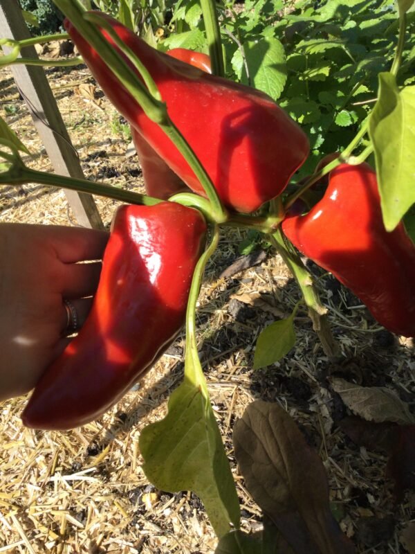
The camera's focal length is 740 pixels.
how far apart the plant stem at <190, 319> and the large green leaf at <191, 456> Around 7.8 cm.
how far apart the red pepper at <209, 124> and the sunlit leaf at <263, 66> Around 14.2 cm.
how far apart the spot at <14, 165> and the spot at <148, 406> Around 32.4 cm.
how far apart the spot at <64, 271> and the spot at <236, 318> Around 21.8 cm.
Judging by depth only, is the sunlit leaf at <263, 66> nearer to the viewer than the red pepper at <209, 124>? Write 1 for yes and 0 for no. 0
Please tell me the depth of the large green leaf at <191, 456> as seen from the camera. It's roughly 42.0 cm from the lens.
